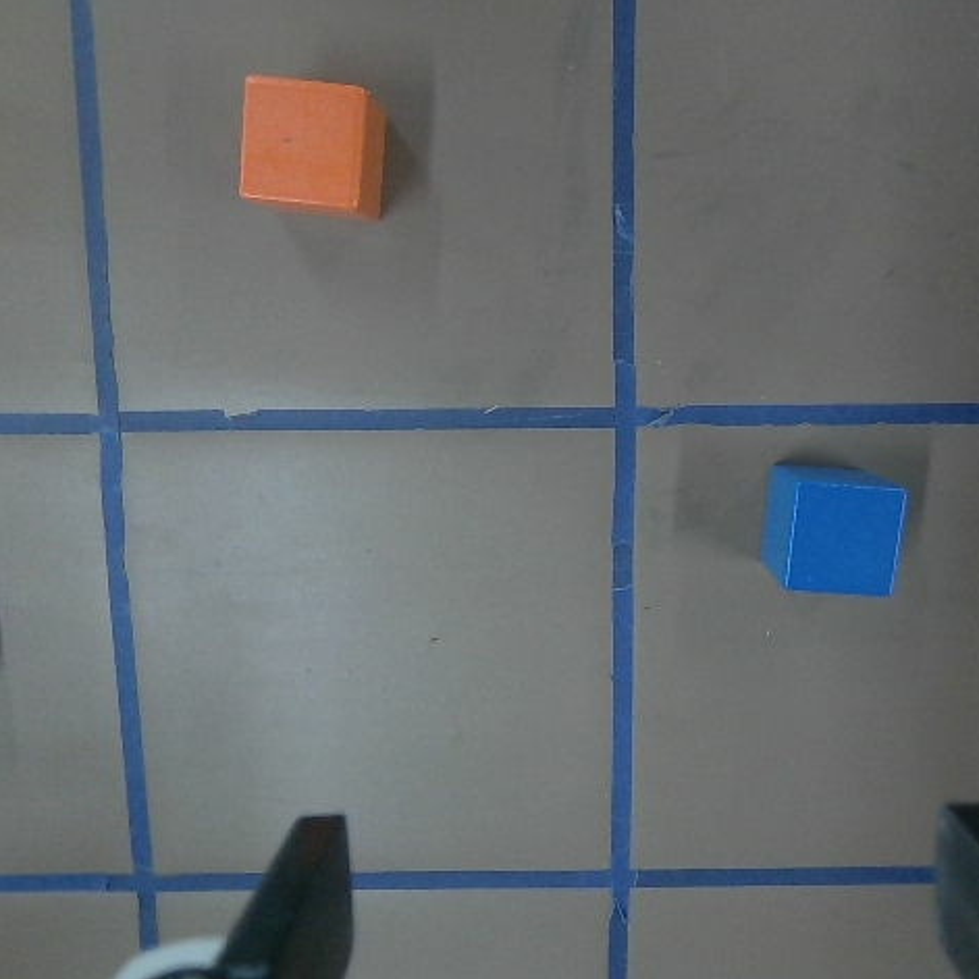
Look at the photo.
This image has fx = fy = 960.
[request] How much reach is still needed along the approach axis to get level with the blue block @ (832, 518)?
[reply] About 26.4 cm
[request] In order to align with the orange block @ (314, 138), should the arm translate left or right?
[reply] Left
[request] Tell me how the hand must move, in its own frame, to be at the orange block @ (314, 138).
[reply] Left 11.5 cm, up 17.6 cm and forward 24.8 cm
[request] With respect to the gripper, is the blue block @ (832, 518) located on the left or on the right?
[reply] Right
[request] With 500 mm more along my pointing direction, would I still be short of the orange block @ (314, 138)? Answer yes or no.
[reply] No
